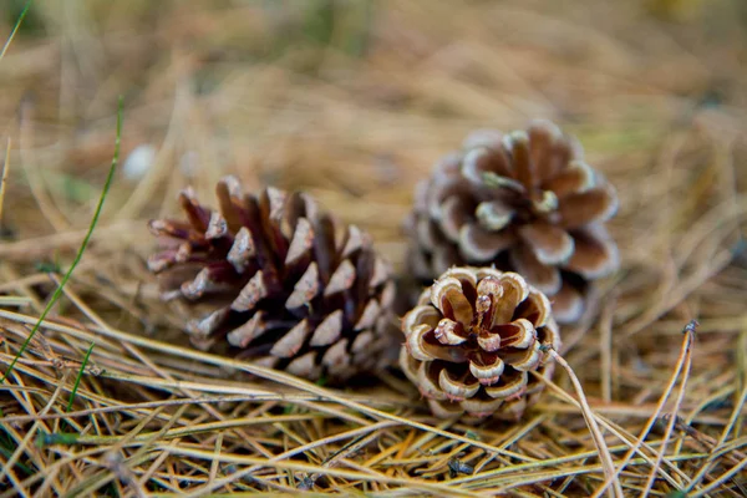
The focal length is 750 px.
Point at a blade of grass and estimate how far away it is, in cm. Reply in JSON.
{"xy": [79, 377], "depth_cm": 14.0}
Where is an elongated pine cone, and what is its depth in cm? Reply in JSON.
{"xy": [278, 281], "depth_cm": 15.7}
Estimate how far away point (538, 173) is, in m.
0.18
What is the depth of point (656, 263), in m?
0.20
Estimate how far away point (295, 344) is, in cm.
15.3
